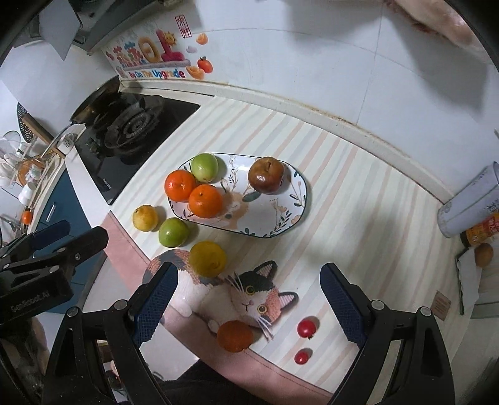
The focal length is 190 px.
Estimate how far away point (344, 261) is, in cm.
30.2
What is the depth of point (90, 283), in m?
1.15
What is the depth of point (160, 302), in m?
0.09
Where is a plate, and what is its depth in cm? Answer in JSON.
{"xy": [250, 212], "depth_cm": 35.6}
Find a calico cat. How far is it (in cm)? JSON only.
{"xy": [248, 297], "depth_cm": 30.6}
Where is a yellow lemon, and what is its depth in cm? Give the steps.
Position in the image: (206, 256)
Edges: (189, 253), (225, 265)
Apparent size = √((225 − 189)² + (265 − 253)²) = 38 px
True size ≈ 6.0 cm
Depth = focal length × true size ÷ apparent size = 190 × 6.0 ÷ 38 = 30.0 cm
